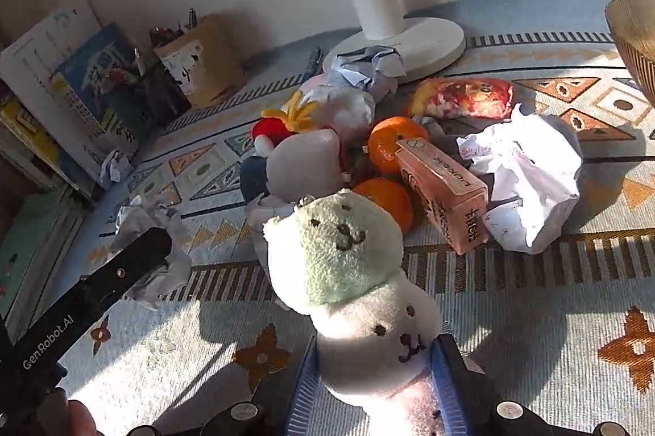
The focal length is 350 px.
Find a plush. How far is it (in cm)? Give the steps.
Pixel: (363, 301)
Opposite edges: (318, 358), (434, 301)
Size in pixels = √((434 − 318)² + (358 − 301)²) = 129 px
True size ≈ 4.4 cm
Depth = focal length × true size ÷ size in pixels = 350 × 4.4 ÷ 129 = 11.9 cm
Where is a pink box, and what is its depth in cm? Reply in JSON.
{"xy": [442, 188], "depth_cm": 16.1}
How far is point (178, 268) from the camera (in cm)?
18.2
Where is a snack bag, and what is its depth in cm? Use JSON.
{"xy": [465, 97], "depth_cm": 23.4}
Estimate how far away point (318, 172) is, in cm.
20.8
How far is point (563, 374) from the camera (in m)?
0.136
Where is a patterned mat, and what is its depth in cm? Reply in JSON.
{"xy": [653, 284], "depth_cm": 14.0}
